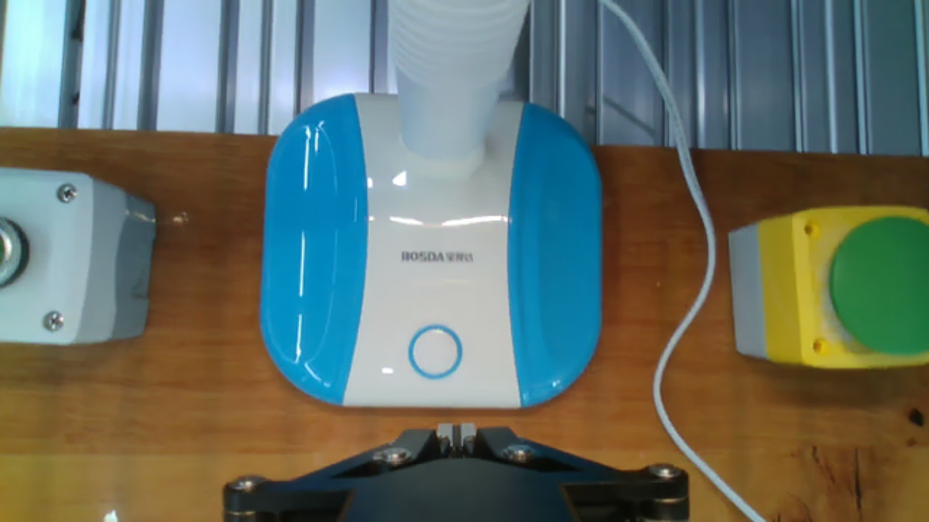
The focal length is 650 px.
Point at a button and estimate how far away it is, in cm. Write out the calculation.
Location: (436, 351)
Edge pixels: (411, 364), (457, 340)
Size in the image = √((457 - 411)² + (364 - 340)²) = 52 px
Real size ≈ 2.5 cm
Distance = focal length · real size / size in the image = 650 · 2.5 / 52 = 31.2 cm
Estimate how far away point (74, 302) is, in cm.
26.9
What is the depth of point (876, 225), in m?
0.296
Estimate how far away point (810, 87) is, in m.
0.399
